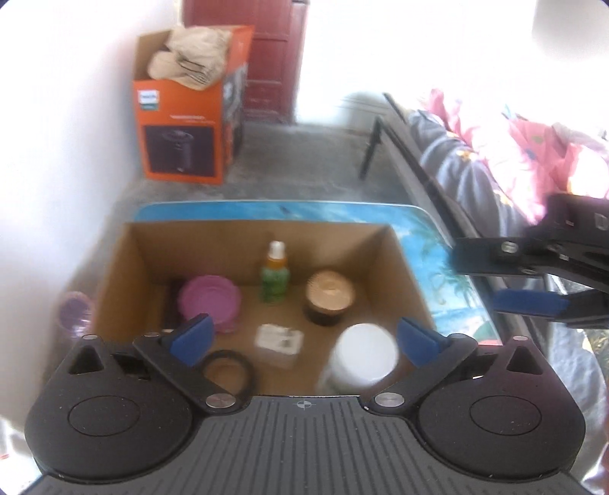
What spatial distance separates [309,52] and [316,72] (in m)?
0.144

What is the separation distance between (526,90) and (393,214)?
2.154 metres

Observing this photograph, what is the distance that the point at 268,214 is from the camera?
0.465 m

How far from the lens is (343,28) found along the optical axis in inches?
52.21

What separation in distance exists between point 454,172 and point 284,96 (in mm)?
1398

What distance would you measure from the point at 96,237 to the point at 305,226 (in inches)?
40.14

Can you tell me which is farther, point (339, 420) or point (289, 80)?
point (289, 80)

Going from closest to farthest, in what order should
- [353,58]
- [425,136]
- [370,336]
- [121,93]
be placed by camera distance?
[370,336] → [425,136] → [121,93] → [353,58]

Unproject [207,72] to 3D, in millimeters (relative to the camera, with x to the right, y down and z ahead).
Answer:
(-360, -652, 850)

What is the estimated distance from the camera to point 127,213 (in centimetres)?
104.3

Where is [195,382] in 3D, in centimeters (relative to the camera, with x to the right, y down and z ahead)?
(-3.0, 3.5, 6.7)

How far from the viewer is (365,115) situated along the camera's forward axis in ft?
5.780

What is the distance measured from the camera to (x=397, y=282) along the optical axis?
296 mm

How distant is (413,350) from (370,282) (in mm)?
257

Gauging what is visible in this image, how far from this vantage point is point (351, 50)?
1431 millimetres

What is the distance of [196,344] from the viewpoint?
4.42 inches

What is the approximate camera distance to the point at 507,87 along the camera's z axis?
1.510 metres

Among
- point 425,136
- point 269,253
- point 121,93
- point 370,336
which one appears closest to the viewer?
point 370,336

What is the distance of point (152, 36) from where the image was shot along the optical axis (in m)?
0.794

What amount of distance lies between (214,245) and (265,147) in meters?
1.368

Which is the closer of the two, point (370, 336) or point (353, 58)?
point (370, 336)

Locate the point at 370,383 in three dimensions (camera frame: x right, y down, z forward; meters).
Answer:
(0.051, 0.104, 0.205)

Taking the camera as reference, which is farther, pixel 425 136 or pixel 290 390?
pixel 425 136
